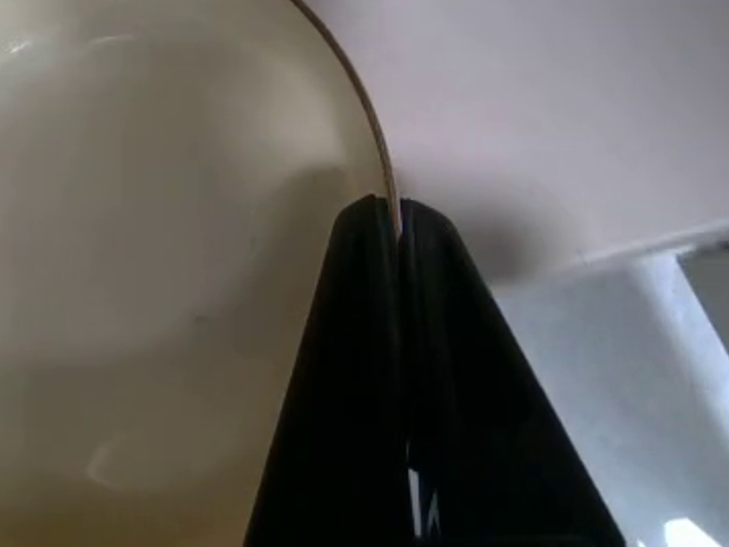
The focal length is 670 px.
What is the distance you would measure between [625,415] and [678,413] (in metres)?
0.037

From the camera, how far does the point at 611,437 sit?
0.511 meters

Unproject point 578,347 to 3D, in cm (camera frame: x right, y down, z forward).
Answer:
(16.2, 5.6, 51.2)

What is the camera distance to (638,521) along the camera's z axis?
0.513m

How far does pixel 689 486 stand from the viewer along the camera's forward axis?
504 mm

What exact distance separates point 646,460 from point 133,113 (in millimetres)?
470

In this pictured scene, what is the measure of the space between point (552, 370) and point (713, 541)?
0.168 meters

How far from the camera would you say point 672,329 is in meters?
0.504

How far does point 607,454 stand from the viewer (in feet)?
1.682

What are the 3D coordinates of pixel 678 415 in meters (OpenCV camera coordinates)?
(0.231, 0.104, 0.502)

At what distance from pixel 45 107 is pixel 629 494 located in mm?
491

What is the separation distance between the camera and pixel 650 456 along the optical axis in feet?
1.663

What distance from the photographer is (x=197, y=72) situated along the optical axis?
160 mm

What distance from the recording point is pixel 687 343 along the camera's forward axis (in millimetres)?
504

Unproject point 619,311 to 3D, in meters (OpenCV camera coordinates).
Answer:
(0.191, 0.028, 0.507)

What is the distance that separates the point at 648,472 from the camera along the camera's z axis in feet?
1.666

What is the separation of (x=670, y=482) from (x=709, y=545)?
54 millimetres
